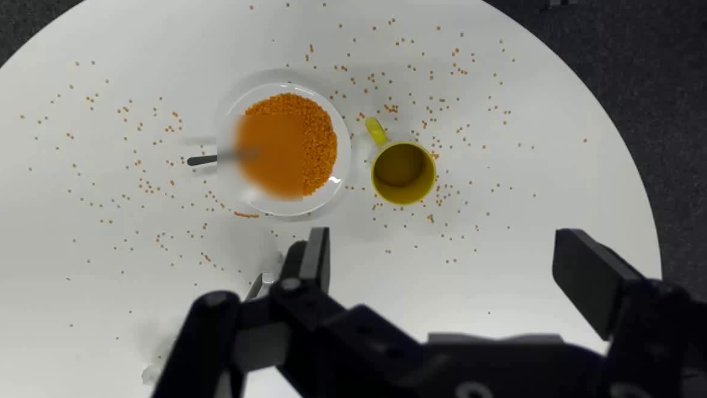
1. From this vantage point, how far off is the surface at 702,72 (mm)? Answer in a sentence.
In this image, the depth of the surface at 702,72 is roughly 1269 mm.
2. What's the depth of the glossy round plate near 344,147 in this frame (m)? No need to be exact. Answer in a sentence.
The glossy round plate near 344,147 sits 0.58 m from the camera.
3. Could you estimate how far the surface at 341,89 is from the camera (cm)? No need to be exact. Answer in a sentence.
The camera is separated from the surface at 341,89 by 58 cm.
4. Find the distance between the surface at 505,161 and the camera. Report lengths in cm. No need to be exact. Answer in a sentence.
Relative to the camera, the surface at 505,161 sits at a depth of 60 cm.
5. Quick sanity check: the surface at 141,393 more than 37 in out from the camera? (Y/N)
N
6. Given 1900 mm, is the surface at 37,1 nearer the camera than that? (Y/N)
Y
